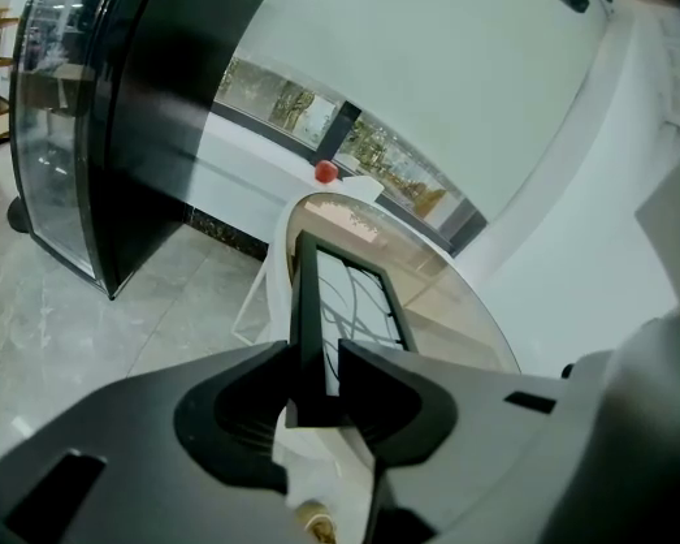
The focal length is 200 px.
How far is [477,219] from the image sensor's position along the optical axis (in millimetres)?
975

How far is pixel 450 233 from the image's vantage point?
3.661ft

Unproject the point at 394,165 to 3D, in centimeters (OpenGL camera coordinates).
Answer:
(30.0, 54.8, -93.3)

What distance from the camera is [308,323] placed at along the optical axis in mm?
117

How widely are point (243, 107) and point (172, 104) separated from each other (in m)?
0.615

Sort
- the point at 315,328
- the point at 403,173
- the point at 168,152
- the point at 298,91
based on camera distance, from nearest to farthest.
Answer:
the point at 315,328, the point at 168,152, the point at 298,91, the point at 403,173

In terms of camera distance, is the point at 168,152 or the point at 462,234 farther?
the point at 462,234

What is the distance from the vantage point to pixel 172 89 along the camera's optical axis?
19.0 centimetres

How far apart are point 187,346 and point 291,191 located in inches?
20.44

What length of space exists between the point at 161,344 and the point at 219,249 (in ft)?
1.285

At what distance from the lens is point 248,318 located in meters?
0.537

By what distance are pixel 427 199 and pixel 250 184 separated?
3.228 ft

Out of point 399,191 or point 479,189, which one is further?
point 399,191

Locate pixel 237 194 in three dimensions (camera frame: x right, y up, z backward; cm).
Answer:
(-33.0, 24.7, -54.7)

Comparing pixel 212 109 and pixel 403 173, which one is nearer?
pixel 212 109

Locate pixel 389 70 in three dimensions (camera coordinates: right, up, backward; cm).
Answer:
(19.3, 66.5, -45.9)

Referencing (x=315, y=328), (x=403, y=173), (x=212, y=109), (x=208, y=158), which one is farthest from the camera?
(x=403, y=173)

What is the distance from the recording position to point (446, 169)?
701 millimetres

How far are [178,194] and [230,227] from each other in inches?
8.37

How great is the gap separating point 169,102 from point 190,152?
0.700ft

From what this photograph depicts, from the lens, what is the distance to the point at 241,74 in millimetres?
548

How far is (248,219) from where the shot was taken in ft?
1.994

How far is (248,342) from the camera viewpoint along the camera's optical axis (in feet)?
1.632
